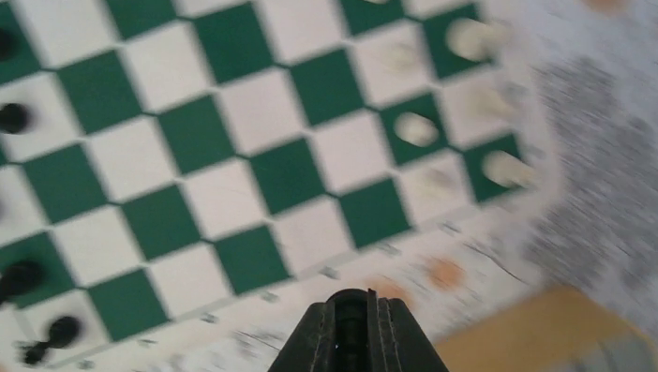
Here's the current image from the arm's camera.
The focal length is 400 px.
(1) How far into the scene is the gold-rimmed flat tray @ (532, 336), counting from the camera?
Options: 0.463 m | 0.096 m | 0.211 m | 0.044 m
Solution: 0.211 m
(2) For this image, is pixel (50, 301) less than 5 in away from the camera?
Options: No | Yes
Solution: No
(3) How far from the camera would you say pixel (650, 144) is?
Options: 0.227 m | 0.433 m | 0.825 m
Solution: 0.227 m
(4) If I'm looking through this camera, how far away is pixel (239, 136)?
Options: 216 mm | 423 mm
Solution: 216 mm
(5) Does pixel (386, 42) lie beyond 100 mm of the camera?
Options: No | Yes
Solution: Yes
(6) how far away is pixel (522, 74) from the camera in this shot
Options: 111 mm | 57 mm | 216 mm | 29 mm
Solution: 216 mm
